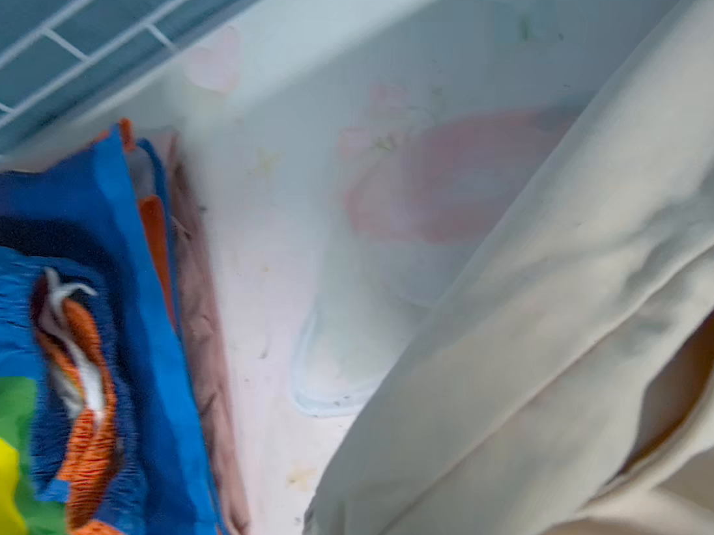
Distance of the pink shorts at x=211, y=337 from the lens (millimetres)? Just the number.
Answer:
329
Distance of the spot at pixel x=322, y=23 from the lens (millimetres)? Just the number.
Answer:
344
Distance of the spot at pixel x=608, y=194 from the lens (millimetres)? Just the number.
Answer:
148
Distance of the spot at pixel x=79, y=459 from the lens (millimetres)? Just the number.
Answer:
254
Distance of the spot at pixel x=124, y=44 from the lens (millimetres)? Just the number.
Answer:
396
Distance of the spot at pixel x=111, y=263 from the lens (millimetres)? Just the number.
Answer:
289
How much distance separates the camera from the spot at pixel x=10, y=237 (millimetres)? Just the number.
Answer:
312
